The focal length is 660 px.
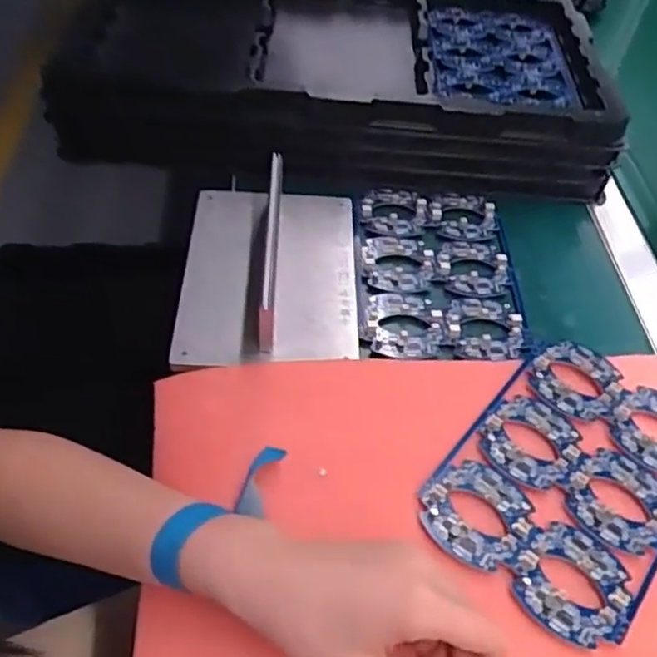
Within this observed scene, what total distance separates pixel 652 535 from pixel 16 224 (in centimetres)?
98.8

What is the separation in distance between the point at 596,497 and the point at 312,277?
0.875 ft

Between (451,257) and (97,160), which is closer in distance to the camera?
(451,257)

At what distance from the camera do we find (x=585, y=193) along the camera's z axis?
2.118 ft

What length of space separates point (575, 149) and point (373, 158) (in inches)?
7.24

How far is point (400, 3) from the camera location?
73.9 cm

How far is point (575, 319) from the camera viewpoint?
54.9 centimetres

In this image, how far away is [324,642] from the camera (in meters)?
0.31

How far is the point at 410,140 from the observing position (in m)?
0.60

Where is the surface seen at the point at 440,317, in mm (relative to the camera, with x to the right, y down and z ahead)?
(90, -9, 530)

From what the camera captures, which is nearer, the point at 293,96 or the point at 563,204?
the point at 293,96

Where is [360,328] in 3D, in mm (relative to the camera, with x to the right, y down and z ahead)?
(25, 0, 516)

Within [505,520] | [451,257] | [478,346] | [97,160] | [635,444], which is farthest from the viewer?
[97,160]

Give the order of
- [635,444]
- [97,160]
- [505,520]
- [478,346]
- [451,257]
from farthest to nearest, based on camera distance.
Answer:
[97,160] > [451,257] > [478,346] > [635,444] > [505,520]

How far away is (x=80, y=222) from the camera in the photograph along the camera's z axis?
104.7 centimetres

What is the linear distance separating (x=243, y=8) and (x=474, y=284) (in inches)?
15.80

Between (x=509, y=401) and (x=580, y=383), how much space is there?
6.0 cm

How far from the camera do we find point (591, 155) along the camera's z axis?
60.4 cm

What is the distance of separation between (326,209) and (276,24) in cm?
25.4

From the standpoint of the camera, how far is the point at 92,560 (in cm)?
38.7

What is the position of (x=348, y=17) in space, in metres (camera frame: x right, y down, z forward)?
(0.023, -0.353, 0.745)

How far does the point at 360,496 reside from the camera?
0.42 metres

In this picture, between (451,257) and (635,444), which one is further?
(451,257)
